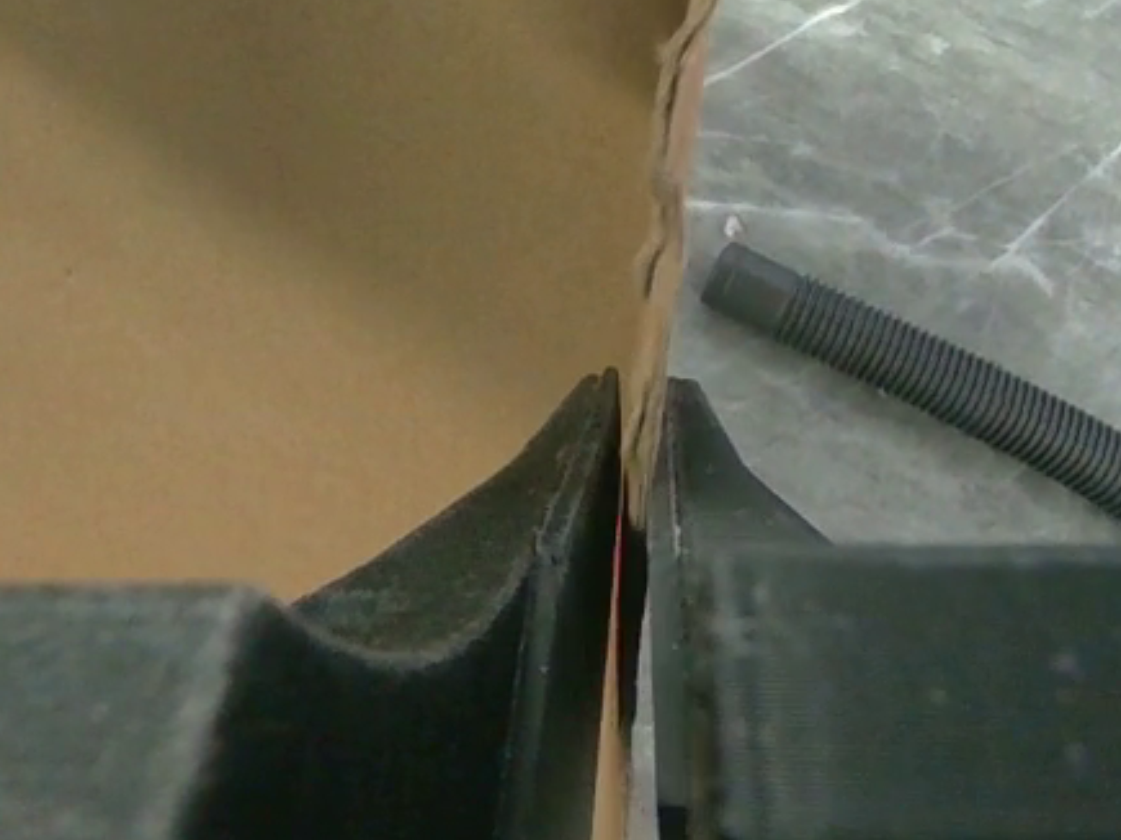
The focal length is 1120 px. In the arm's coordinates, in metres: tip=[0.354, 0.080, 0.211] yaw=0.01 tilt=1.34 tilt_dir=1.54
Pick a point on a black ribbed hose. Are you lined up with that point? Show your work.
Black ribbed hose: pixel (818, 320)
Spot straight below the gripper: (564, 633)
Offset right in the picture: about 0.076 m
Offset up in the picture: about 0.096 m
Picture right, in the arm's axes = (cos(yaw), sin(yaw)) = (cos(0.01), sin(0.01)) = (1.000, 0.010)
Picture up, in the arm's axes = (-sin(yaw), cos(yaw)) = (-0.010, 1.000)
Move = offset right * picture right + offset up * picture up = 0.076 * (1.000, 0.010) + 0.096 * (-0.010, 1.000) = (0.075, 0.097) m
New position = tip + move = (0.354, 0.080) + (0.075, 0.097) = (0.429, 0.177) m
Distance to move = sqrt(0.075^2 + 0.097^2) = 0.123 m
Lined up (within 0.02 m)? 0.123 >= 0.02, so no
